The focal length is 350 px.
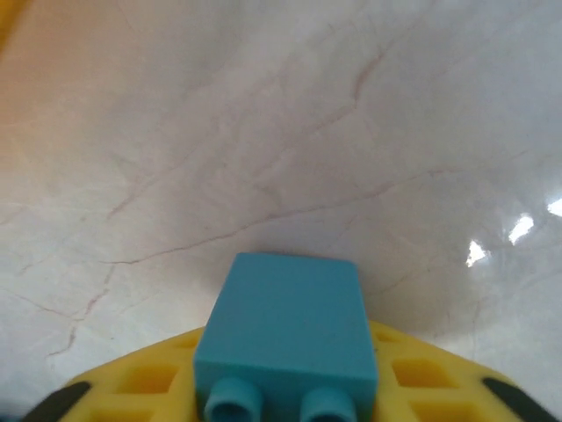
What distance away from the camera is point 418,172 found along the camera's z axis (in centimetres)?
8.0

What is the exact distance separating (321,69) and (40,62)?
0.254 feet

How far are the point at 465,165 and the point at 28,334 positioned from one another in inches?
6.66

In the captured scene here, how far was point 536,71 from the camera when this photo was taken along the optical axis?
0.221ft

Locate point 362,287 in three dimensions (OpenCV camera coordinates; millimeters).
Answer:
(23, 20, 94)

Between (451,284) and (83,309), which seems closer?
(451,284)

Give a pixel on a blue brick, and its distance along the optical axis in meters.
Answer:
(281, 321), 0.071 meters

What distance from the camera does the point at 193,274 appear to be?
10.7 centimetres

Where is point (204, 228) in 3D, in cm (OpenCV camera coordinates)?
(-2.1, 0.5, 10.0)

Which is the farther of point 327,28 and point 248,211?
point 248,211

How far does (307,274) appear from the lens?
87mm

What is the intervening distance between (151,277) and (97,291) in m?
0.03

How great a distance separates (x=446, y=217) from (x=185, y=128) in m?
0.07

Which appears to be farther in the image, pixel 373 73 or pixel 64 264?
pixel 64 264

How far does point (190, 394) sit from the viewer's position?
6.0 cm

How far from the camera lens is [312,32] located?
2.94 inches

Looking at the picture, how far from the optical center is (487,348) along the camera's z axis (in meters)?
0.09

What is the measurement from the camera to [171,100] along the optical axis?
3.48 inches
